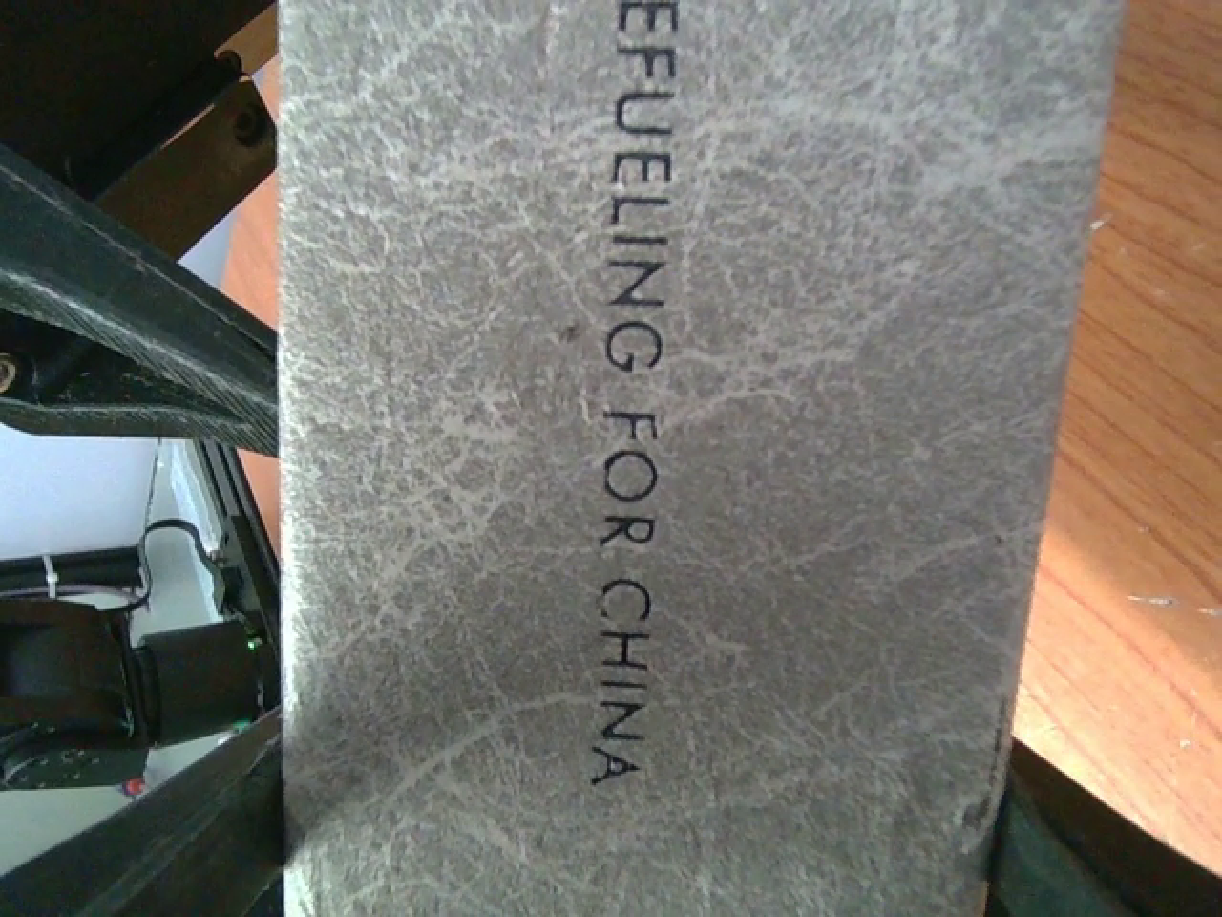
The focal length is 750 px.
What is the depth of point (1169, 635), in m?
0.123
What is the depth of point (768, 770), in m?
0.062
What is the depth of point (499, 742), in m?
0.063
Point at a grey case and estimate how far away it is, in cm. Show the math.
Location: (680, 304)
Endpoints: (285, 458), (1049, 458)
Apparent size = 1049 - 285 = 764 px
Actual size ~ 6.0 cm
Distance from the camera = focal length * actual size / apparent size = 750 * 6.0 / 764 = 5.9 cm
